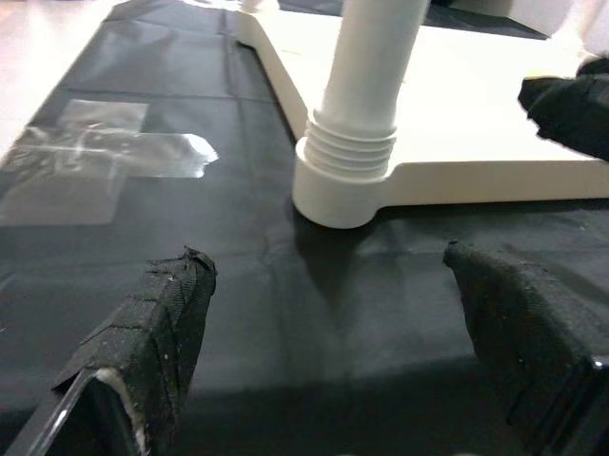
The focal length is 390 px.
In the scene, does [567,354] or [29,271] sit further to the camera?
[29,271]

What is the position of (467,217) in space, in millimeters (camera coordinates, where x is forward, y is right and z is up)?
(255, 108, 8)

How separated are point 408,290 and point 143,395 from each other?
157mm

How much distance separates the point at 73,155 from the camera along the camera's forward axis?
0.801 feet

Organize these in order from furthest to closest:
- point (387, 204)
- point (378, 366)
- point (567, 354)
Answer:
point (387, 204) > point (378, 366) > point (567, 354)

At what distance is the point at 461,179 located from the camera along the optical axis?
0.782 feet

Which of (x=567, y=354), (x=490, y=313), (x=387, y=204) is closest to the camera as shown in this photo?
(x=567, y=354)

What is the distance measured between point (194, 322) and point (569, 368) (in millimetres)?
71

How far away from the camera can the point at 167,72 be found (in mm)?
368

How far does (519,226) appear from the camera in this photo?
0.256 m

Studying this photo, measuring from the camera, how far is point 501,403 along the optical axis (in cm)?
7.7

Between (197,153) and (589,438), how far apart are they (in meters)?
0.254

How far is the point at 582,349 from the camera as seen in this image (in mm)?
60

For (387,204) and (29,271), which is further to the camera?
(387,204)

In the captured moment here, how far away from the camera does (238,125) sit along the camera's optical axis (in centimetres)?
30.7

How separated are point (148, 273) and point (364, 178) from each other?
0.136 meters

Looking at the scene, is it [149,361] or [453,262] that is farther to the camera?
[453,262]

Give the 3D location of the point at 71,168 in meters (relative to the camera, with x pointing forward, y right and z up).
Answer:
(0.234, -0.143, 0.037)

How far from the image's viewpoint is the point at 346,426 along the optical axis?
0.490 ft

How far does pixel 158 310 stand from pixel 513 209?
0.266 metres

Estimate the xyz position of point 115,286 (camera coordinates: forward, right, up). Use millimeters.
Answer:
(174, -86, -26)

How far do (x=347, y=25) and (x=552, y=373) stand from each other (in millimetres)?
154

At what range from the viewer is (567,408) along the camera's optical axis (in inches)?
2.44
